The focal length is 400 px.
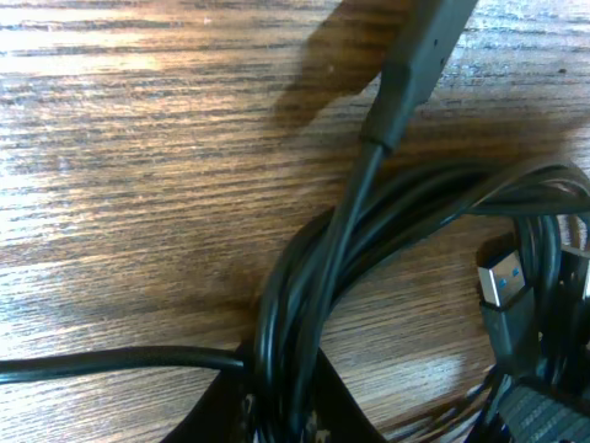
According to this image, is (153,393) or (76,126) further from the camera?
(153,393)

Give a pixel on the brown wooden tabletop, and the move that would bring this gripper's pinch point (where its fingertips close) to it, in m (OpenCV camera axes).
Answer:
(74,148), offset (-0.032, -0.046, -0.032)

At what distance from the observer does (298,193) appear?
0.081 metres

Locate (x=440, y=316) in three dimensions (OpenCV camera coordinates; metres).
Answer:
(0.042, 0.027, 0.115)

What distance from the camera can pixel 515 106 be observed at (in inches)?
3.62

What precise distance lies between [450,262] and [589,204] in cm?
3.6

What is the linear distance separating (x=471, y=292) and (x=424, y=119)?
56 millimetres

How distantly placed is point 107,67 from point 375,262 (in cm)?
6.3

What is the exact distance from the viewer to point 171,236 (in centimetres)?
7.6

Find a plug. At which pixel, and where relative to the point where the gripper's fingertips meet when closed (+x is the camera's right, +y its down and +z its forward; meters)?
[418,51], offset (0.023, -0.061, -0.032)

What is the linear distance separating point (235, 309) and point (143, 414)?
0.034 meters

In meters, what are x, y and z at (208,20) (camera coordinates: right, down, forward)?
(-0.014, -0.032, 0.062)

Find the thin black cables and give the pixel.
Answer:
(285, 332)

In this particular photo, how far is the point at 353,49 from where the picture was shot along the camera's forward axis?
0.239 feet

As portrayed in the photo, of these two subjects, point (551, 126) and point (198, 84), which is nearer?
point (198, 84)

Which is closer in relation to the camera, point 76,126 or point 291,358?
point 76,126

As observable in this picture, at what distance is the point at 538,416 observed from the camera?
0.334ft

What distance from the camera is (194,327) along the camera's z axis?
3.41 inches

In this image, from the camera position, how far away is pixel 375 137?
0.224ft

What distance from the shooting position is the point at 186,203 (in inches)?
2.91
